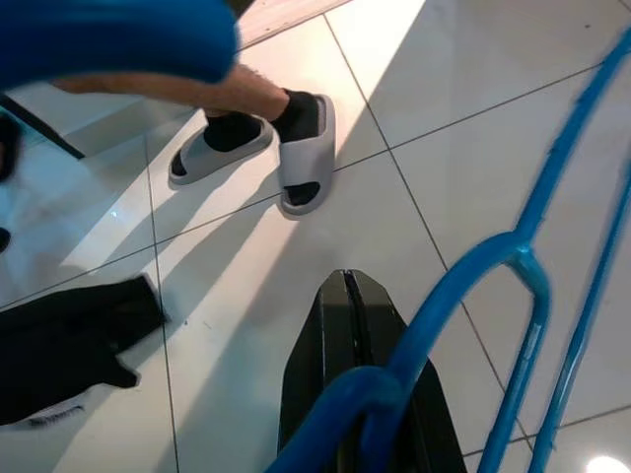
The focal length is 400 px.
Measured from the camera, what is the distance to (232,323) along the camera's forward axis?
0.759 meters

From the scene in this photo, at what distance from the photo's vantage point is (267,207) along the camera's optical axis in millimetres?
840

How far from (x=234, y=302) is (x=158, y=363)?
19.0 cm

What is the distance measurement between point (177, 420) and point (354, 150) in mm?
624

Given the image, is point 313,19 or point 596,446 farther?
point 313,19

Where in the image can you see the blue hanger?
(537, 307)

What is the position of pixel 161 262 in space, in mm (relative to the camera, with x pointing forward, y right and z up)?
(859, -333, -67)

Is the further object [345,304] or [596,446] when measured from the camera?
[596,446]

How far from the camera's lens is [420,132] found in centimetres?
82.0

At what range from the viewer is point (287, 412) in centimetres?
7.4

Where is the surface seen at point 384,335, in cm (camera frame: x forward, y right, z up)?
(7.7, 1.3, -2.0)

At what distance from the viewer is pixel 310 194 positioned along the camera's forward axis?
80.1 cm

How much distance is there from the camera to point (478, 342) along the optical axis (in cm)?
61.6

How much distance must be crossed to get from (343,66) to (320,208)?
381mm

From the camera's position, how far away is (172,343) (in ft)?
2.558

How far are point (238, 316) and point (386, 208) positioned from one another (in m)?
0.351

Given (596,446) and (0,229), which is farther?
(0,229)

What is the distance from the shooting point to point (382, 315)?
82 millimetres
